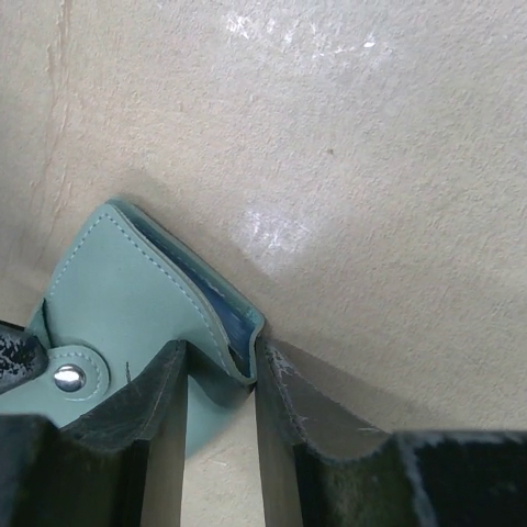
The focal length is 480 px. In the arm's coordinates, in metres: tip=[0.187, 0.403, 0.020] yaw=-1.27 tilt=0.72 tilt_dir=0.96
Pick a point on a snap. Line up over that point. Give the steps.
Snap: at (70, 379)
Spot straight below the gripper: (223, 354)
Offset right in the image ≈ -0.049 m
Offset up in the image ≈ -0.013 m
Image right, in the arm's axes = (cos(yaw), sin(yaw)) = (cos(-1.27), sin(-1.27)) = (0.296, -0.955)
Image up, in the arm's axes = (-sin(yaw), cos(yaw)) = (0.955, 0.296)
Move = offset right · image right + offset up · image up = -0.049 · (0.296, -0.955) + (-0.013) · (0.955, 0.296) = (-0.027, 0.043) m
Goal = tip + move = (0.187, 0.403) + (-0.027, 0.043) = (0.160, 0.446) m
Distance to move = √((-0.027)² + 0.043²) = 0.051 m
Lined up already (within 0.02 m)? 0.051 ≥ 0.02, so no
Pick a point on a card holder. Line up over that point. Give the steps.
Card holder: at (119, 286)
Spot straight below the gripper: (223, 354)
Offset right in the image ≈ -0.033 m
Offset up in the image ≈ 0.020 m
Image right, in the arm's axes = (cos(yaw), sin(yaw)) = (cos(-1.27), sin(-1.27)) = (0.296, -0.955)
Image up, in the arm's axes = (-sin(yaw), cos(yaw)) = (0.955, 0.296)
Move = offset right · image right + offset up · image up = -0.033 · (0.296, -0.955) + 0.020 · (0.955, 0.296) = (0.009, 0.037) m
Goal = tip + move = (0.187, 0.403) + (0.009, 0.037) = (0.196, 0.440) m
Distance to move = √(0.009² + 0.037²) = 0.038 m
Lined up already (within 0.02 m)? 0.038 ≥ 0.02, so no
